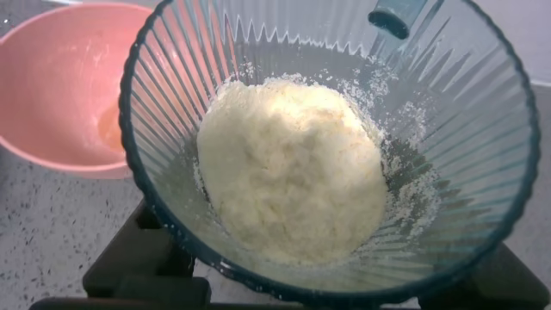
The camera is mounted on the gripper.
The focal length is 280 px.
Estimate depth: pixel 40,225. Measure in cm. 21 cm
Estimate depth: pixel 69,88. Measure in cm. 24 cm
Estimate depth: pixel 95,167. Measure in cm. 17 cm
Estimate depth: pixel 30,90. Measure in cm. 21 cm
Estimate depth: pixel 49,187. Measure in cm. 22 cm
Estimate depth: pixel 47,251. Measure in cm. 21 cm
